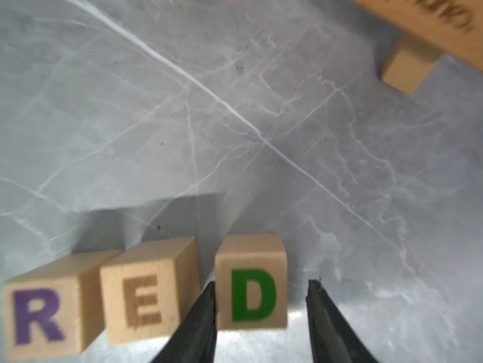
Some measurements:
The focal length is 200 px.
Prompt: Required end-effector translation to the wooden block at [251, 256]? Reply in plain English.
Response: 0 in left, 1 in up and 0 in back, relative to the hand.

